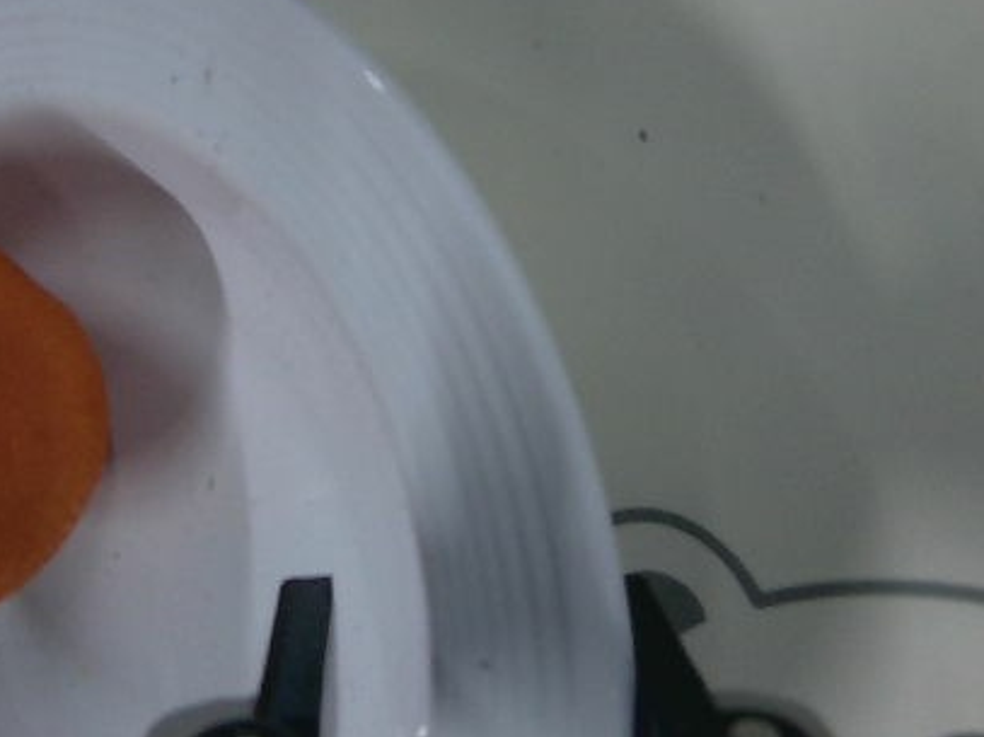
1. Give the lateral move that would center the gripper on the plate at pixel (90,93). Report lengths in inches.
left: 2
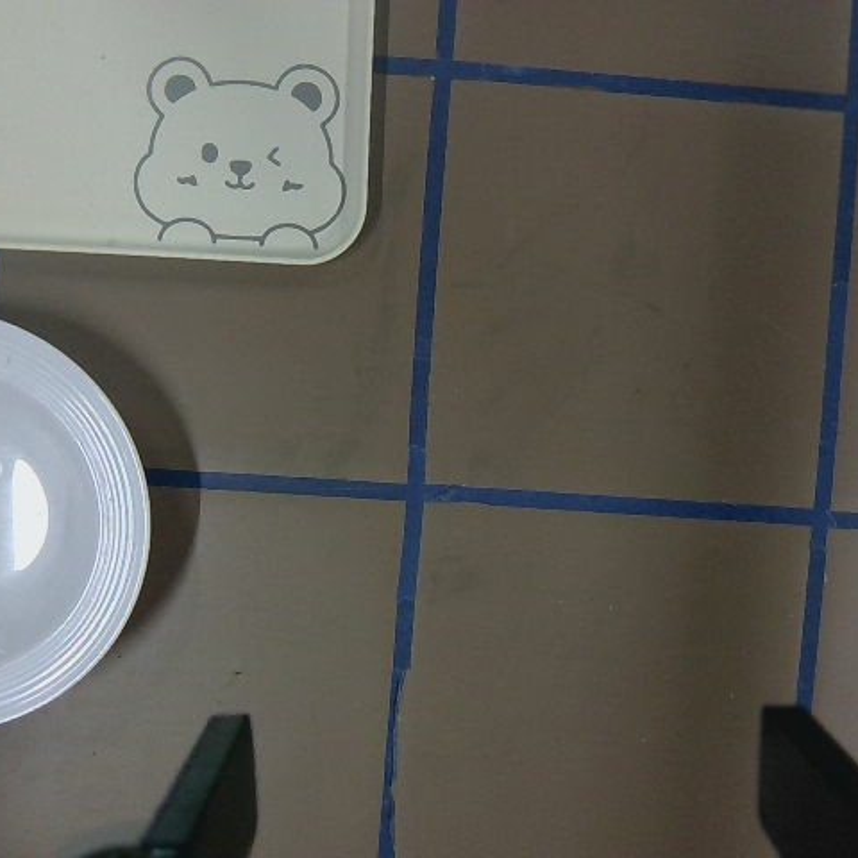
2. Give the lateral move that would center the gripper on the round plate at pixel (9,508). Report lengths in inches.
left: 10
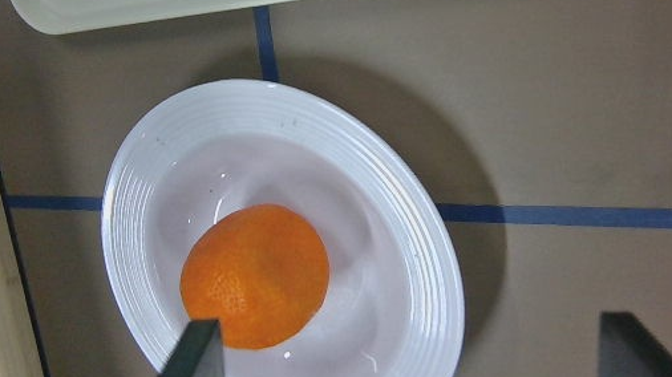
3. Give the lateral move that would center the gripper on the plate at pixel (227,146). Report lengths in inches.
left: 3
